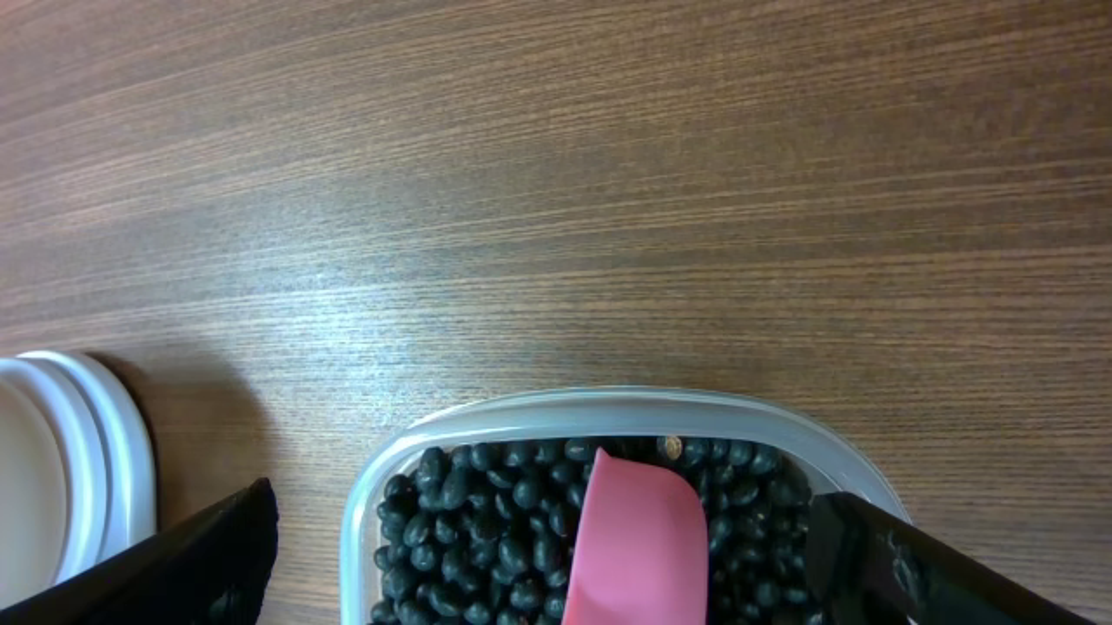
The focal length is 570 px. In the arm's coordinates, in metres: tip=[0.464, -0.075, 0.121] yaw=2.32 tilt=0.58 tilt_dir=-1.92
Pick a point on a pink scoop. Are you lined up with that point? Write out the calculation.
Pink scoop: at (638, 565)
Where the gripper would land: (626, 449)
Gap right in the picture ≈ 0.007 m
Gap up in the picture ≈ -0.025 m
Picture right, in the arm's axes = (cos(yaw), sin(yaw)) = (cos(2.32), sin(2.32)) = (-0.681, 0.732)
Picture up, in the arm's axes = (-sin(yaw), cos(yaw)) = (-0.732, -0.681)
Move = gap right · picture right + gap up · picture up = 0.007 · (-0.681, 0.732) + (-0.025) · (-0.732, -0.681) = (0.014, 0.022) m
Target = tip + move = (0.464, -0.075) + (0.014, 0.022) = (0.478, -0.053) m
Length of the move = √(0.014² + 0.022²) = 0.026 m
Lined up (within 0.02 m)? 0.026 ≥ 0.02, so no
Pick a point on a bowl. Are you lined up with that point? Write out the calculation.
Bowl: at (622, 410)
Where the gripper would land: (626, 449)
Gap right in the picture ≈ 0.001 m
Gap up in the picture ≈ 0.013 m
Picture right, in the arm's axes = (cos(yaw), sin(yaw)) = (cos(2.32), sin(2.32)) = (-0.681, 0.732)
Picture up, in the arm's axes = (-sin(yaw), cos(yaw)) = (-0.732, -0.681)
Move = gap right · picture right + gap up · picture up = 0.001 · (-0.681, 0.732) + 0.013 · (-0.732, -0.681) = (-0.010, -0.008) m
Target = tip + move = (0.464, -0.075) + (-0.010, -0.008) = (0.454, -0.083) m
Length of the move = √((-0.010)² + (-0.008)²) = 0.013 m
Lined up (within 0.02 m)? 0.013 < 0.02, so yes
